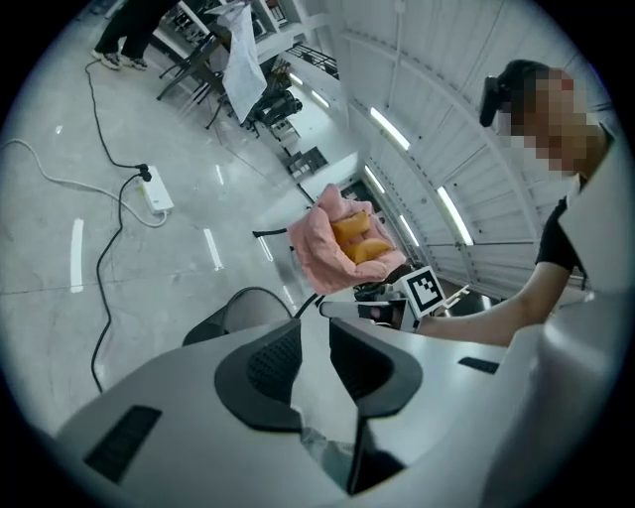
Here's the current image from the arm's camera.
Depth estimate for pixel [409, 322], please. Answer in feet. Its depth is about 0.6 feet.
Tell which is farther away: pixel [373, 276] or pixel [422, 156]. Pixel [422, 156] is deeper.
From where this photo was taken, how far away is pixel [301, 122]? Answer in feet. That's 14.4 feet.
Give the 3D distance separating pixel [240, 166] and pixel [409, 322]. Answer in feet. Straight line: 5.6 feet.
